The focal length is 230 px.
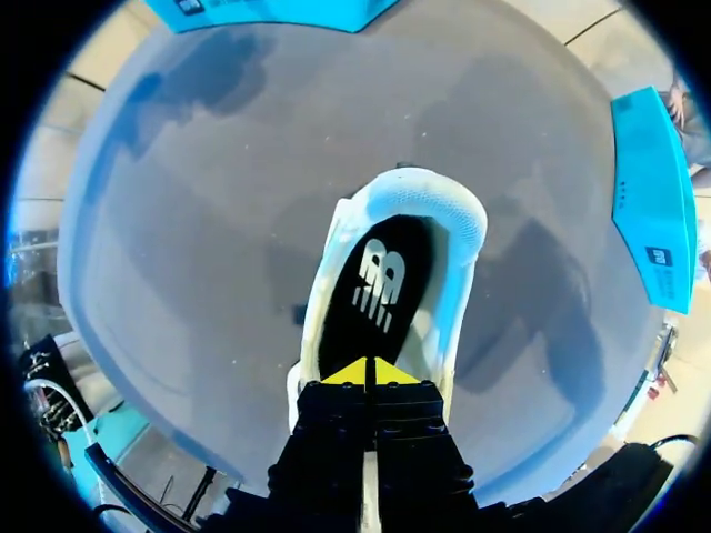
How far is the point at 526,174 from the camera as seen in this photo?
0.592 ft

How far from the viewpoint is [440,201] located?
0.215 feet

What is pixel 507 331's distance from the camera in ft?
0.67

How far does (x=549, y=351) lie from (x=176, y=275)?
42.6 centimetres

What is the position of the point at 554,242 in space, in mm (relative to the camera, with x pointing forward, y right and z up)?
(193, 197, 33)

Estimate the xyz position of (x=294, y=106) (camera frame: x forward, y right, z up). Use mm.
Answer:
(160, -67, 148)

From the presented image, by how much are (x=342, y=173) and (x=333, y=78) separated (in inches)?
4.02

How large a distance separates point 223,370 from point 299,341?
9.9 centimetres

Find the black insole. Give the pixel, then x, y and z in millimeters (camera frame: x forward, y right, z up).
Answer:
(371, 283), at (148, 0, -7)

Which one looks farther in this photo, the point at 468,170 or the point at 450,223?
the point at 468,170

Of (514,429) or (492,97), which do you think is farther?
(514,429)

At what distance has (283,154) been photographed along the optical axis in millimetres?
167

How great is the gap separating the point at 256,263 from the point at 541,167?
29.6cm

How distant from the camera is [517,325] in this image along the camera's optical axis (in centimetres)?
20.3

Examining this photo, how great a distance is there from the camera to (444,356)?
10.5 cm

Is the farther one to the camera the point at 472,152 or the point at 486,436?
the point at 486,436

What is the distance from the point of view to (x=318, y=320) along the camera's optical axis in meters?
0.10

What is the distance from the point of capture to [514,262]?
192mm
